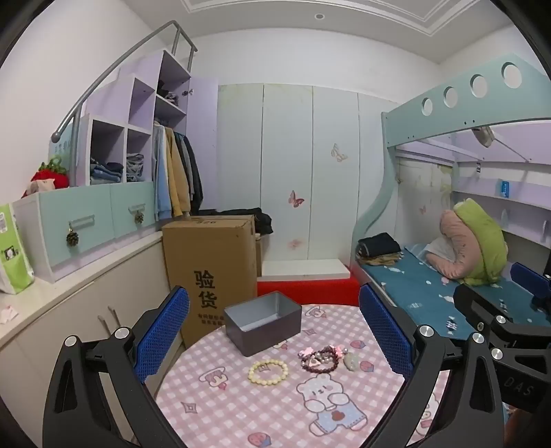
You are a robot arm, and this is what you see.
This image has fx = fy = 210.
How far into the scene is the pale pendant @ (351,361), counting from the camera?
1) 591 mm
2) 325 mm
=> 2) 325 mm
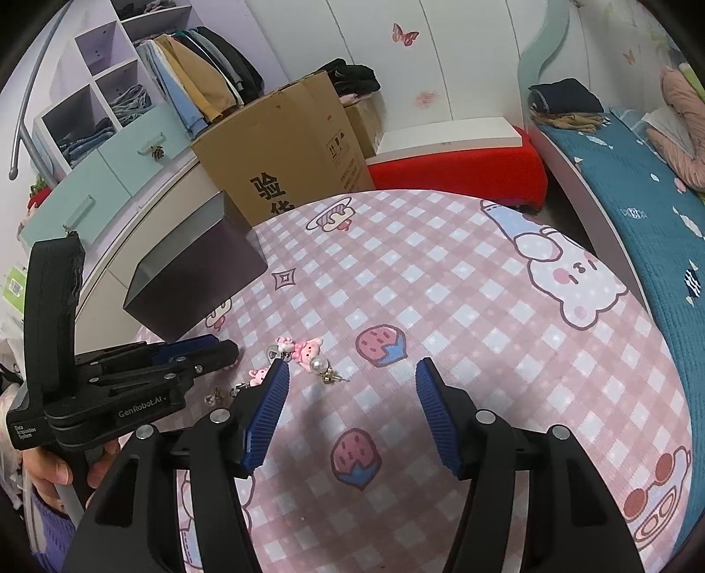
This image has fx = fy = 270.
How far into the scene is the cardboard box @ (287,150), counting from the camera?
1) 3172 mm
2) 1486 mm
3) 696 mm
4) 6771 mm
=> 3) 696 mm
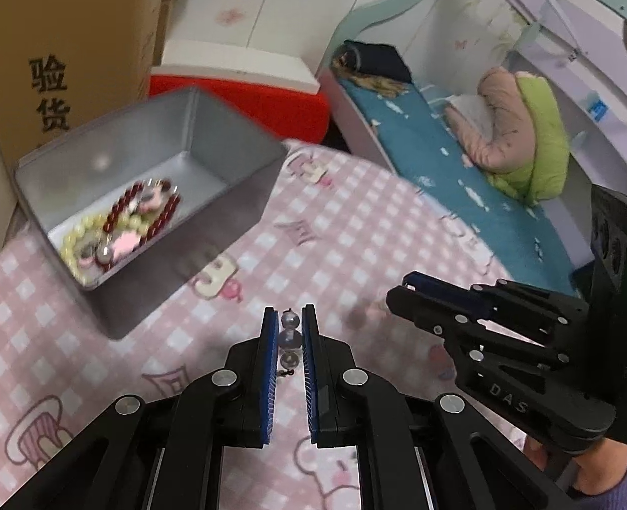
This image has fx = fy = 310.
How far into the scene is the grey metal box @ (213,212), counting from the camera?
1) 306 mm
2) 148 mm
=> 2) 148 mm
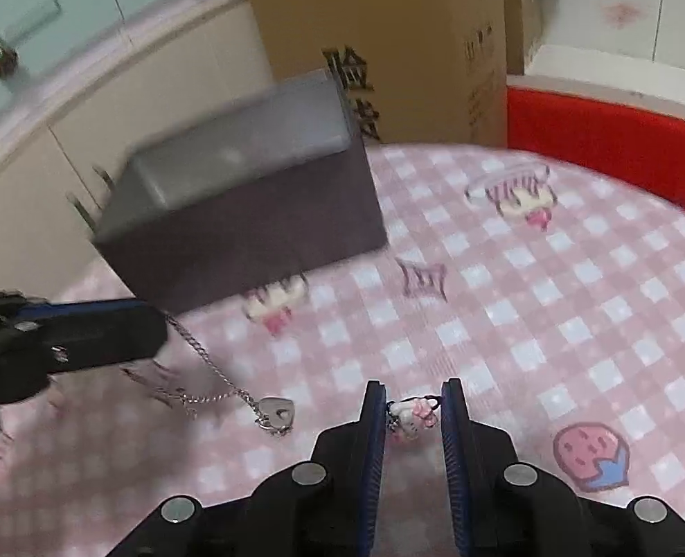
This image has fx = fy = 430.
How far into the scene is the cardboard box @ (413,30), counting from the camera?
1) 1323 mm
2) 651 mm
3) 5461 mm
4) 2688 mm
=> 2) 651 mm
